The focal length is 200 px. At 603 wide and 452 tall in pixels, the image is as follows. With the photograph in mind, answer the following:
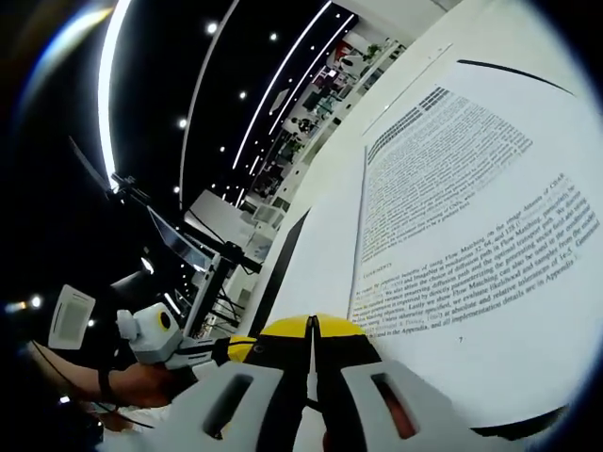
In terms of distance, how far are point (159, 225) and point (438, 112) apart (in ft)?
2.170

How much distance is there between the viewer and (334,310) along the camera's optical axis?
0.425 feet

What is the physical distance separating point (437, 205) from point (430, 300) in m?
0.052

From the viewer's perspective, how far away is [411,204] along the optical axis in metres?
0.113

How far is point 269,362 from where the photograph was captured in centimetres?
6.1

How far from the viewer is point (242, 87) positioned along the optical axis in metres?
3.304

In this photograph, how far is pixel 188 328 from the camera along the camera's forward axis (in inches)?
14.86

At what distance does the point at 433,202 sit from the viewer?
0.310 ft

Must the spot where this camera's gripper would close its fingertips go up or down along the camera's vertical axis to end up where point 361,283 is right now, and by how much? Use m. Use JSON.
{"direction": "up", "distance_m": 0.028}

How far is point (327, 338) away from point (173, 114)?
3.522m

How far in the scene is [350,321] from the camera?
10.7 centimetres

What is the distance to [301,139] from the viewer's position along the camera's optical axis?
499.6cm

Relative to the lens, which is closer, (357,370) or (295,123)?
(357,370)

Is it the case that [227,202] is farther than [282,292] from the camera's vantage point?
Yes

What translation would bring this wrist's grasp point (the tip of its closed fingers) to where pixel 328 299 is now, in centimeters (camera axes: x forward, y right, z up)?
(2.0, 1.1, 0.9)

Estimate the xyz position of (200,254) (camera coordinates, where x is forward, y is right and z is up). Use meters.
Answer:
(0.453, -0.278, -0.062)

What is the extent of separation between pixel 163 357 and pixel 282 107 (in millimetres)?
6268

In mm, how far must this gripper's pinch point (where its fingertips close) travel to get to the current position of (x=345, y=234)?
86

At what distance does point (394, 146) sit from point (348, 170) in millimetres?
115

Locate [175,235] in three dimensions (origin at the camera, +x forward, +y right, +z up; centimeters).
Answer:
(44.4, -35.4, -1.4)

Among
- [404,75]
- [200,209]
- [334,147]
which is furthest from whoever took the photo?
[200,209]

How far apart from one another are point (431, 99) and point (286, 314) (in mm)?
284

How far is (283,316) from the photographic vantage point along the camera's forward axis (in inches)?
8.27

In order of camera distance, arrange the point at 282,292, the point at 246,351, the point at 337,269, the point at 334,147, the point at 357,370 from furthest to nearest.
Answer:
1. the point at 334,147
2. the point at 282,292
3. the point at 246,351
4. the point at 337,269
5. the point at 357,370

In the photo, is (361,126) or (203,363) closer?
(203,363)

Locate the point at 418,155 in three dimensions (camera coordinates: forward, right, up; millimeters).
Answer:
(130, 85, 58)

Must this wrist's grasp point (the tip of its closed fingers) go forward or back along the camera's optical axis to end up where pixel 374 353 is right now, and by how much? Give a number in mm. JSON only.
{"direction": "back", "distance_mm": 56}
